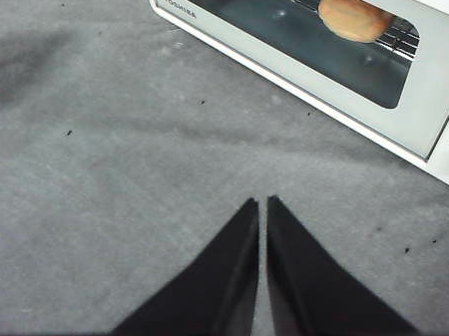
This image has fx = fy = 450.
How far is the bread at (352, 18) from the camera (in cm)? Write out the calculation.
Actual size ≈ 4.9 cm
Opposite edges: (319, 4), (382, 32)
Apparent size = √((382 − 319)² + (32 − 4)²) = 69 px
Distance from the camera = focal length × actual size / apparent size = 450 × 4.9 / 69 = 32.0 cm
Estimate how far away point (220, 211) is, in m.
0.359
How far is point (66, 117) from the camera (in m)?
0.419
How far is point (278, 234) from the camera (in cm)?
9.8
